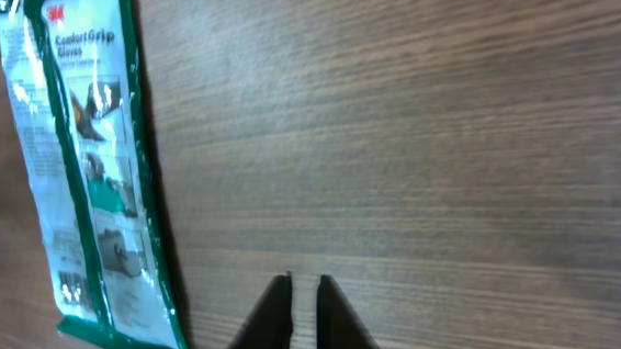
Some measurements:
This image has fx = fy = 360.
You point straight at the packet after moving 14.5 centimeters left and 6.9 centimeters up.
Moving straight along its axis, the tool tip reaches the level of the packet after 15.4 centimeters.
